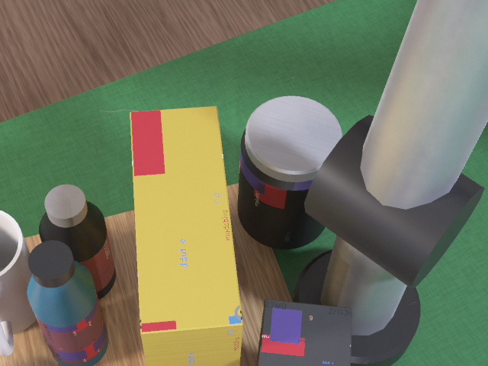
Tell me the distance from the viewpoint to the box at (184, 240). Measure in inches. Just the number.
20.9
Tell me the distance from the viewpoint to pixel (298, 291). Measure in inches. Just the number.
27.3
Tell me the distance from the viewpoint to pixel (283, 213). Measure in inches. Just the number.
27.3
